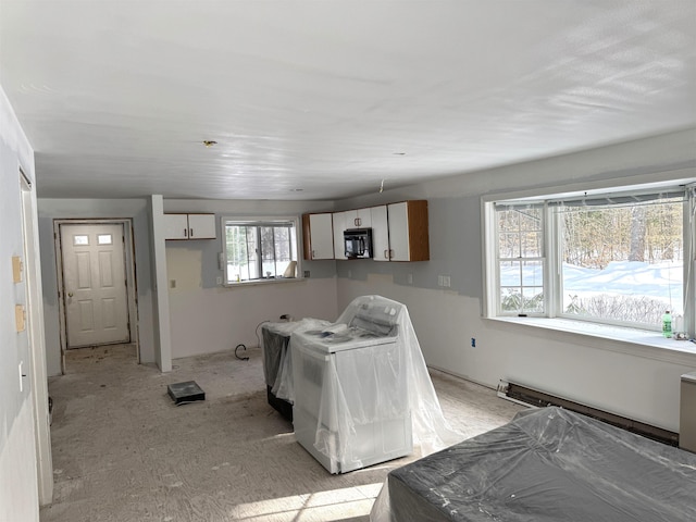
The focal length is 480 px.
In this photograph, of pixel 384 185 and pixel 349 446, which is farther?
pixel 384 185

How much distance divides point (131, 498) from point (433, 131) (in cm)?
312

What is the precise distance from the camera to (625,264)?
4.23m

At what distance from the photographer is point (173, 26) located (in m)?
1.46

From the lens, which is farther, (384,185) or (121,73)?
(384,185)

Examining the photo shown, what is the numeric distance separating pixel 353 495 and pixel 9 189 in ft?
8.53

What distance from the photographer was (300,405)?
151 inches

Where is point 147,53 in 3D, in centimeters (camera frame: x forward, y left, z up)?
(166, 70, 72)

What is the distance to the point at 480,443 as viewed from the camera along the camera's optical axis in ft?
8.05

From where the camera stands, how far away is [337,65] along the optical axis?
6.07 feet

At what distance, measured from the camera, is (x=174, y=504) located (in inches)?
122

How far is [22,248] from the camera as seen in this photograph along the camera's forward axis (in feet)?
7.82

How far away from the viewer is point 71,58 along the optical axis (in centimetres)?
167

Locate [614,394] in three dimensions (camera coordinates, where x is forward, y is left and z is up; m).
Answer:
(3.92, -2.20, -1.10)

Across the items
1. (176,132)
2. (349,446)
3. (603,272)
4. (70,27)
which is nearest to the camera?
(70,27)

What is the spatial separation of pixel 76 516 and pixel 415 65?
10.7 feet

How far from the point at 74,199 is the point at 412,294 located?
4.58 metres

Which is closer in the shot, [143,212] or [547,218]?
[547,218]

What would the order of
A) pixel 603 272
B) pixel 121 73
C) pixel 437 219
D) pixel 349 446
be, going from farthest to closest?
pixel 437 219 → pixel 603 272 → pixel 349 446 → pixel 121 73

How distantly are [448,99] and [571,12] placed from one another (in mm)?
905

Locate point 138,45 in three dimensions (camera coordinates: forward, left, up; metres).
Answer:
(1.59, 0.70, 0.72)

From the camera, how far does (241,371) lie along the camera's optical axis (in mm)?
6094

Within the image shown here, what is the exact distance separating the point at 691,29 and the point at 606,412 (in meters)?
3.27
